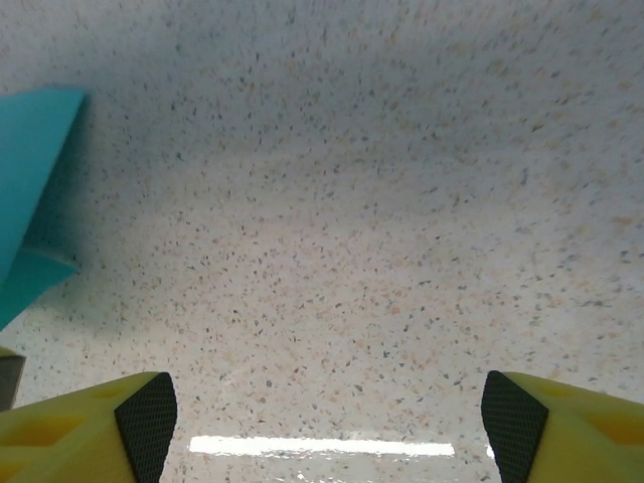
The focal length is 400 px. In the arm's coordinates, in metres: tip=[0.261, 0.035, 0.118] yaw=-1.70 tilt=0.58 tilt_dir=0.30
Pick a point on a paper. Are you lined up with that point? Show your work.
Paper: pixel (31, 181)
Going straight down, the gripper lands at: (387, 325)
Error right in the image ≈ -0.210 m
Error up in the image ≈ 0.084 m
Image right, in the arm's axes = (cos(yaw), sin(yaw)) = (cos(-1.70), sin(-1.70)) = (-0.129, -0.992)
Image up, in the arm's axes = (-sin(yaw), cos(yaw)) = (0.992, -0.129)
Move = error right · image right + error up · image up = -0.210 · (-0.129, -0.992) + 0.084 · (0.992, -0.129) = (0.110, 0.197) m
Goal = tip + move = (0.261, 0.035) + (0.110, 0.197) = (0.371, 0.232) m
Distance to move = √(0.110² + 0.197²) = 0.226 m
Lined up (within 0.02 m)? 0.226 ≥ 0.02, so no
